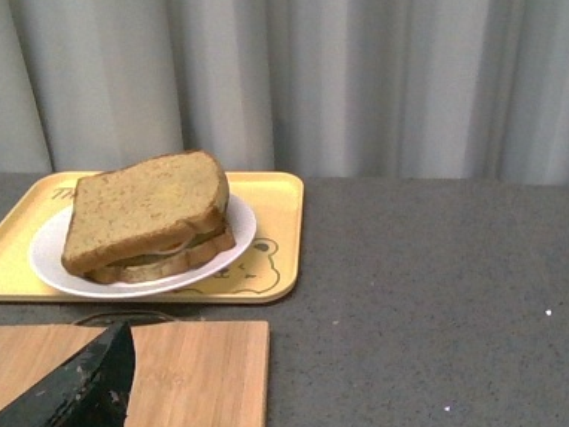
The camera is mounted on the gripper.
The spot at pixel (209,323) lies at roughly 48.2 cm from the camera.
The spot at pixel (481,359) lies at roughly 45.2 cm from the camera.
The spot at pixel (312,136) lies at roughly 72.8 cm from the camera.
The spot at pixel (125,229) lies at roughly 50.2 cm from the camera.
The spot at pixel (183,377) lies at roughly 41.5 cm from the camera.
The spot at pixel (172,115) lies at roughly 70.4 cm from the camera.
